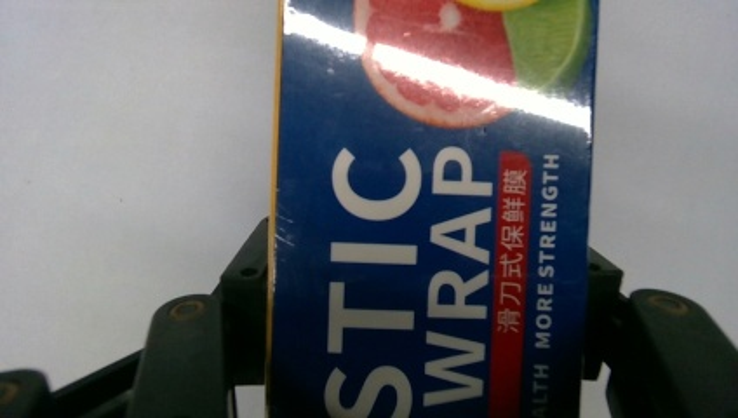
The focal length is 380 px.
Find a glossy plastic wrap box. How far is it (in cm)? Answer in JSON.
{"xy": [436, 218], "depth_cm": 5.5}
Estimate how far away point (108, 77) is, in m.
0.112
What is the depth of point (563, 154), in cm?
5.6
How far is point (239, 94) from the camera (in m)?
0.114
